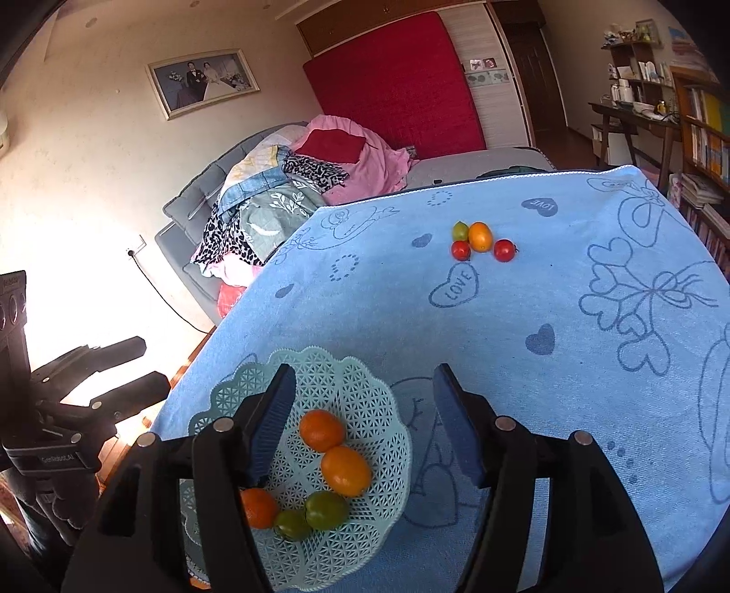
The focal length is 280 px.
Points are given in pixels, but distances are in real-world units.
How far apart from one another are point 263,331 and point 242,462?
0.345 metres

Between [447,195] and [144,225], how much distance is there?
1835mm

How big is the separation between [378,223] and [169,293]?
1708mm

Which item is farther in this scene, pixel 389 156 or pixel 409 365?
pixel 389 156

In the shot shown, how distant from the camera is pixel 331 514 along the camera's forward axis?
0.519 ft

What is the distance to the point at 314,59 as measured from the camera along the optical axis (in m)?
2.502

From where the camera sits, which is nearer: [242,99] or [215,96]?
[215,96]

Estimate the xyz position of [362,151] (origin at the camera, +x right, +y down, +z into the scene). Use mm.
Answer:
(3, -1023, 1757)

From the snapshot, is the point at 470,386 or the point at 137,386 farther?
the point at 470,386

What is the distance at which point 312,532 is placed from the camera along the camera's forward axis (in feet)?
0.538

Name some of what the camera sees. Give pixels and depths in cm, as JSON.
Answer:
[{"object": "orange fruit", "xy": [481, 236], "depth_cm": 33.7}, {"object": "pale green lattice basket", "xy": [365, 388], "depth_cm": 22.1}, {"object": "blue towel", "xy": [570, 319], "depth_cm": 22.2}]

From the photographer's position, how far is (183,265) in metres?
1.534

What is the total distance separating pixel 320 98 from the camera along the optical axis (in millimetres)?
2839

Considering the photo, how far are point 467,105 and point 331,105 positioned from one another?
1.643 metres

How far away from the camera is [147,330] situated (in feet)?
4.736

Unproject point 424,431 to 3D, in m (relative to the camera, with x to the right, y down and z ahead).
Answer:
(0.053, 0.110, 0.211)

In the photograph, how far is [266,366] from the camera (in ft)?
0.859

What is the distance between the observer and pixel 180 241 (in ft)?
4.983
